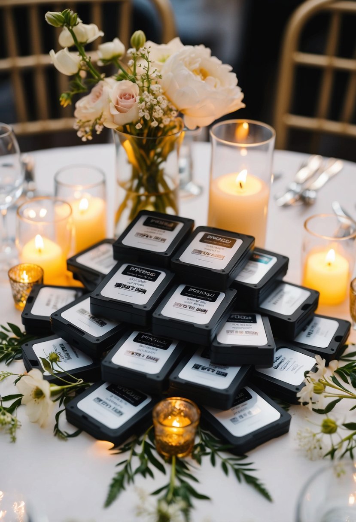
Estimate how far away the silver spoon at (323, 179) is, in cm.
154.2
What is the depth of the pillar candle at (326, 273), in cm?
117.2
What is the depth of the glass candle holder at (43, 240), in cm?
120.9
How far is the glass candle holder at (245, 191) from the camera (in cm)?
120.1
